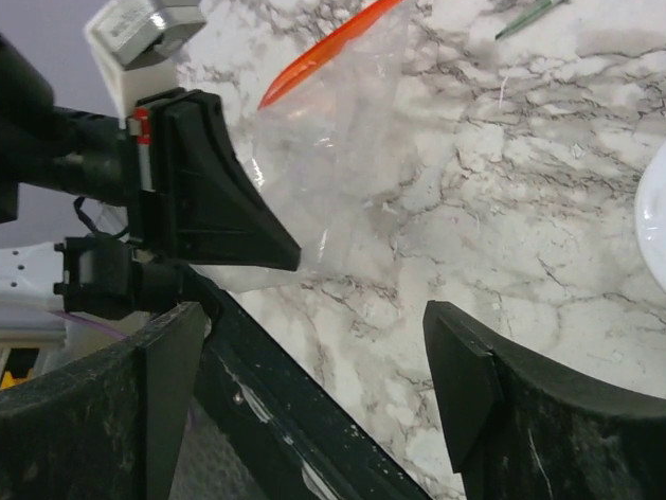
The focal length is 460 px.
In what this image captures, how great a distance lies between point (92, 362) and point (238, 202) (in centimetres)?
19.6

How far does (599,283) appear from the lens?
29.7cm

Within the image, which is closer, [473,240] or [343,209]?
[473,240]

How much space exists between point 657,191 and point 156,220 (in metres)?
0.258

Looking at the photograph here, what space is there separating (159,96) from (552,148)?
10.52 inches

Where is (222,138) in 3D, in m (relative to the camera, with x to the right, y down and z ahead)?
(-0.069, -0.070, 0.289)

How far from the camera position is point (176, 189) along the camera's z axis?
0.275m

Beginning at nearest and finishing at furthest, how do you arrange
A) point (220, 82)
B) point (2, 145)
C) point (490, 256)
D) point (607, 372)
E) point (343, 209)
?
point (2, 145) < point (607, 372) < point (490, 256) < point (343, 209) < point (220, 82)

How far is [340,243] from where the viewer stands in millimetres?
442

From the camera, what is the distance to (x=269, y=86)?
1.689ft

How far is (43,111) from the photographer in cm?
26.1

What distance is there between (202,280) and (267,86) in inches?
9.76

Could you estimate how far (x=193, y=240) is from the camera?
0.299 m

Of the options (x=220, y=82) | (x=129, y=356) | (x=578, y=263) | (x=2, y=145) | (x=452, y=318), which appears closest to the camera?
(x=129, y=356)

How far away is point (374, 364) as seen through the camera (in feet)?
1.301

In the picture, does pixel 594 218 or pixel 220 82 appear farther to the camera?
pixel 220 82

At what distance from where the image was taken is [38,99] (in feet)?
0.841

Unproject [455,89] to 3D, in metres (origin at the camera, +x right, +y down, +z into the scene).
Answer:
(0.104, -0.136, 0.388)

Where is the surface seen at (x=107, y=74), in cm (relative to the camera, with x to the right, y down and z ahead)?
(-11.8, -9.1, 23.8)

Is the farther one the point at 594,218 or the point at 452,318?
the point at 594,218

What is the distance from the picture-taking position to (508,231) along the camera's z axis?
34.0 cm

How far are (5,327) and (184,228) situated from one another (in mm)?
625

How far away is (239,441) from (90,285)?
226mm
